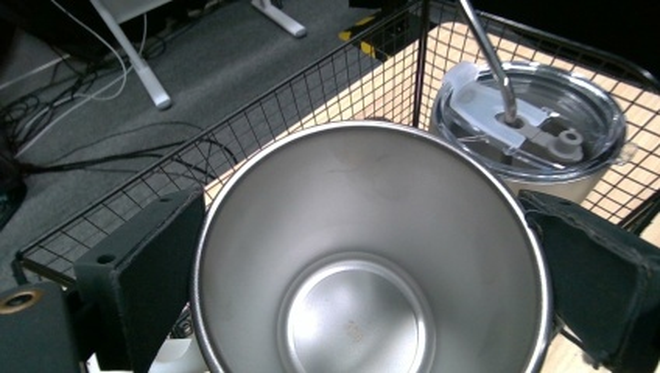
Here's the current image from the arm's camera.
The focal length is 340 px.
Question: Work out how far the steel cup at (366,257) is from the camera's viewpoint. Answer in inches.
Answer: around 4.6 inches

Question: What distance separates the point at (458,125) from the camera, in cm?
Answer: around 17.1 centimeters

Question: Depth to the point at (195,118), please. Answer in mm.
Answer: around 1428 millimeters

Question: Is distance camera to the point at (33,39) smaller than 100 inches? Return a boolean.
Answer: true

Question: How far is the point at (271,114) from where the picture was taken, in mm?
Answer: around 1310 millimeters

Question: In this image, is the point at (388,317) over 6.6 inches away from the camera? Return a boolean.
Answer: false

